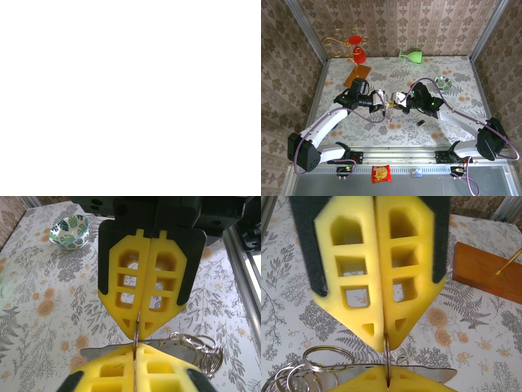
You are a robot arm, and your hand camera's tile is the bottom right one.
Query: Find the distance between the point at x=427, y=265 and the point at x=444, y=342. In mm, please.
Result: 293 millimeters
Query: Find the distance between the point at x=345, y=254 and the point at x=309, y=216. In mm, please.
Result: 16 millimeters
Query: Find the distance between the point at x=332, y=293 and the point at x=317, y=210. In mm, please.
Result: 28 millimeters
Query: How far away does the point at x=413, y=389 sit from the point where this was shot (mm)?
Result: 70 millimeters
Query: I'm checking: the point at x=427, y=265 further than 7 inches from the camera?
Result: nope
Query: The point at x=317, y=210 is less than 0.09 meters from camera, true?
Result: yep
